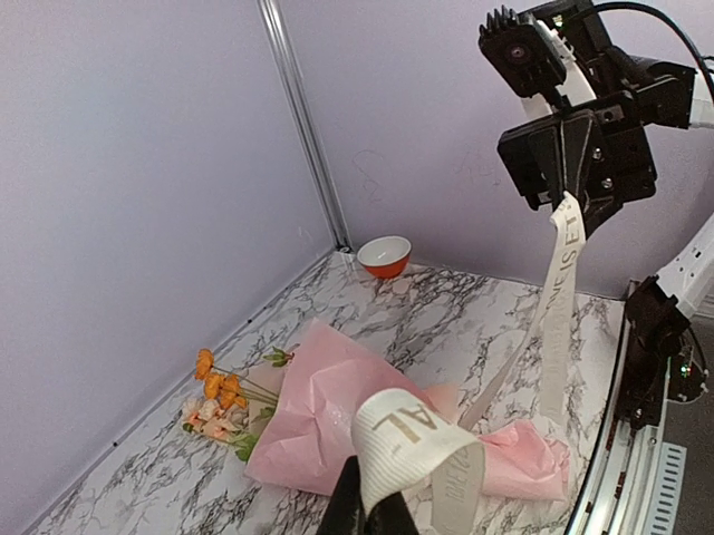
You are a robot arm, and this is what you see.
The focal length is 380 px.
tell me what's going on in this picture two robot grippers are holding a printed cream ribbon around a bouquet wrapped in pink paper on a marble-patterned table.
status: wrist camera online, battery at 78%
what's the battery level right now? 78%
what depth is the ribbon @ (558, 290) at 0.185m
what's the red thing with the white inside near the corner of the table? it's a bowl.
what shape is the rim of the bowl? round
